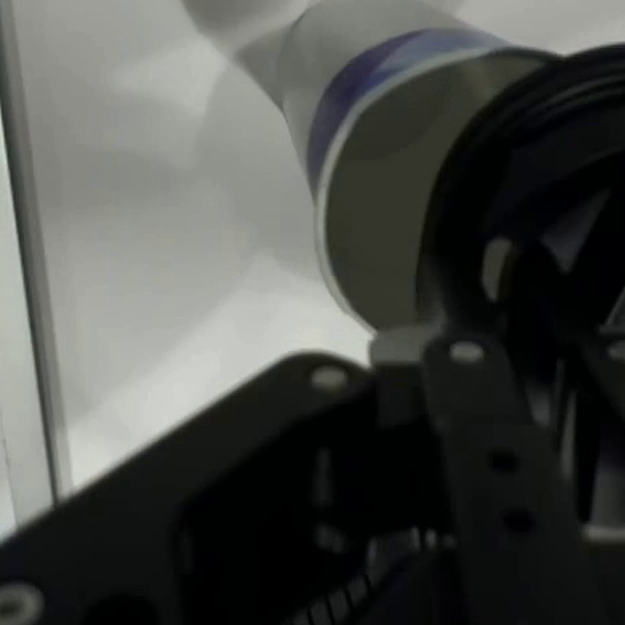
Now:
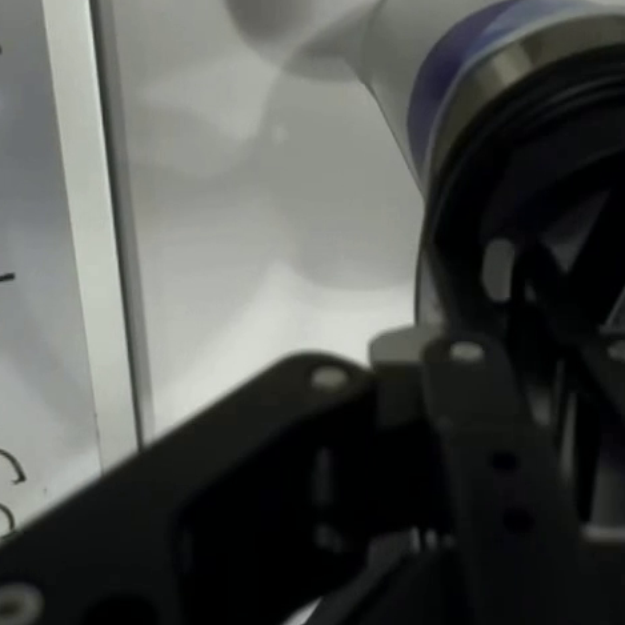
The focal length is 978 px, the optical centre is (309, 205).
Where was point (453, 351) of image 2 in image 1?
on the gripper
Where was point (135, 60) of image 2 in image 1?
[39, 84]
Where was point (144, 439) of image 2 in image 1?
[56, 465]
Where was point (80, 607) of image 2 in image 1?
on the gripper
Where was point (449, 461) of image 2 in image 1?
on the gripper
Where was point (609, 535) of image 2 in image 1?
on the gripper
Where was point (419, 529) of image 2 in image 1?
on the gripper
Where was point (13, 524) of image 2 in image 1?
out of view
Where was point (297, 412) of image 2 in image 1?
on the gripper
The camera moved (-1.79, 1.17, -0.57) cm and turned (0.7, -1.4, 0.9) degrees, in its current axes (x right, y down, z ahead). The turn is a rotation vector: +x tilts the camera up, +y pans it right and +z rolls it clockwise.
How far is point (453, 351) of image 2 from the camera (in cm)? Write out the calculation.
In image 1: it moves with the camera, so can't triangulate
Depth ≈ 12.8 cm
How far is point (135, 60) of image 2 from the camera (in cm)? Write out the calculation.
In image 1: (39, 84)
Lens distortion: small
Corrected for the turn = (39, 84) rotated by (-0.7, 1.4, -0.9) degrees = (63, 101)
Parallax in x = 63 - 135 = -72 px
Pixels from centre = 63 - 309 = -246 px
Depth = (focal length * move right - pixels from centre * move ahead) / parallax = (978 * (-1.79) - (-246) * (-0.57)) / (-72) = (-1750.62 - 140.22) / (-72) = -1890.84 / (-72) = 26.3 cm
